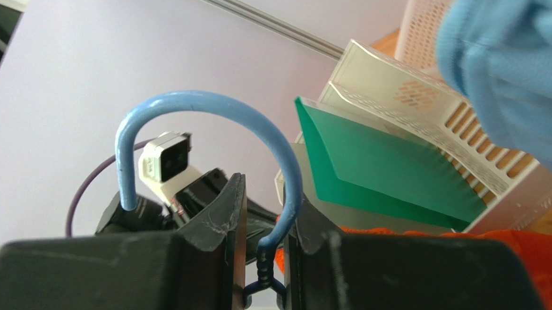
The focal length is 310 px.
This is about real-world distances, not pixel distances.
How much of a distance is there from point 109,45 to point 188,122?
298 mm

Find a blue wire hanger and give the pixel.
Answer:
(294, 190)

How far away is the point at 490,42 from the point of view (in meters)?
0.103

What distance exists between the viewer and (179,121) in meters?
0.880

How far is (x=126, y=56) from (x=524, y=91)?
91.6 cm

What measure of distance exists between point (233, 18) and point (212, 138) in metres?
0.383

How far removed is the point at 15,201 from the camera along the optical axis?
0.738 m

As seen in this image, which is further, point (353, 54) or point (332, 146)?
point (353, 54)

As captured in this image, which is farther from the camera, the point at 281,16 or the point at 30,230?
the point at 281,16

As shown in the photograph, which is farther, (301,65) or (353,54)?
(301,65)

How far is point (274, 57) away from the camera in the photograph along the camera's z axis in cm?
98.5

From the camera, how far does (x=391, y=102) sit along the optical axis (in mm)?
603

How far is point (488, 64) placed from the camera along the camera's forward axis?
0.111 m

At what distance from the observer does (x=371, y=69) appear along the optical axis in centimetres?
54.5

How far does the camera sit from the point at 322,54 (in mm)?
1049

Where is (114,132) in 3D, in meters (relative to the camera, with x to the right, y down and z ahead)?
(-0.441, -0.061, 0.819)

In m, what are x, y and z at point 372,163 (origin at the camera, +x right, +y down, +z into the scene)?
(0.135, 0.011, 0.429)

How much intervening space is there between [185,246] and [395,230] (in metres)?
0.519
